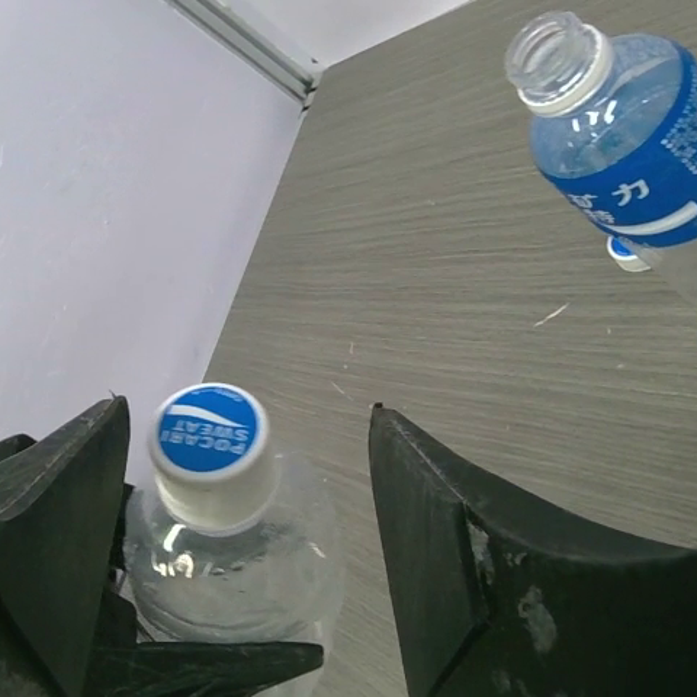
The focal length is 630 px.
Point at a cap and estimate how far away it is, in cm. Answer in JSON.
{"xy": [217, 475], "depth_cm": 14.2}
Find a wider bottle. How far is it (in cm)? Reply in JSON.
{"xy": [649, 151], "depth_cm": 22.3}
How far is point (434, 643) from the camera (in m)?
0.092
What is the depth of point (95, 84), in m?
0.736
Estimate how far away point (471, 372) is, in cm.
44.8
